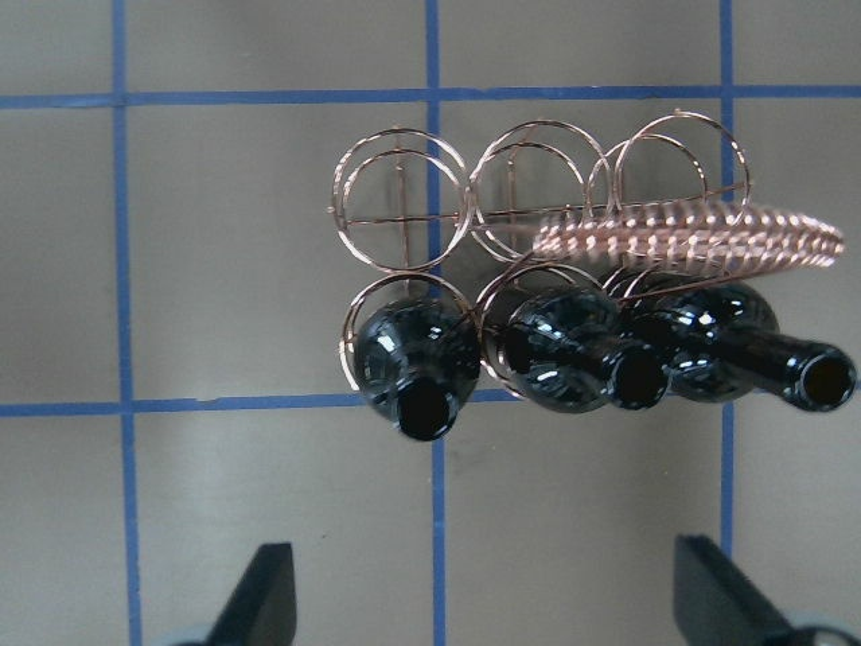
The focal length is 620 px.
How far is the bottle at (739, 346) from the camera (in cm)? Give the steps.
Physical span ≈ 6.0 cm
Edge pixels: (735, 397), (745, 285)
Span in pixels = √((745 − 735)² + (397 − 285)²) = 112 px
Distance = focal length × physical span ÷ span in pixels = 620 × 6.0 ÷ 112 = 33.2 cm
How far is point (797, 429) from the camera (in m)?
0.511
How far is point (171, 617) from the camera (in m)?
0.496
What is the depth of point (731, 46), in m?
0.490
